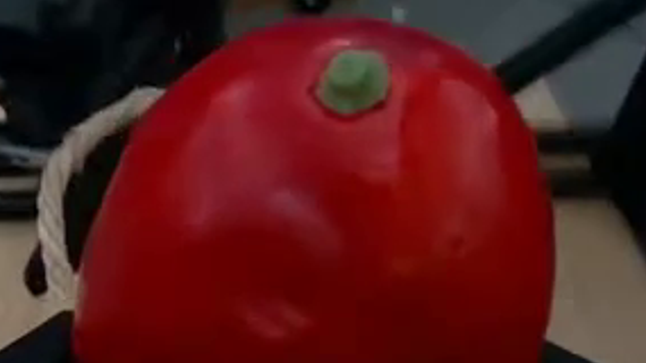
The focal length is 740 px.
- sensor-to-point at (540, 246) distance (centimetres): 8.4
- the point at (166, 305) depth value (centimetres): 7.6
- distance from camera to the point at (381, 343) (centimetres): 7.5
- the point at (318, 107) distance from lens (centimetres): 7.5
- distance from camera to the point at (400, 182) (centimetres): 7.4
- the point at (411, 262) depth estimate (centimetres): 7.4
- estimated depth of the point at (205, 262) (centimetres): 7.5
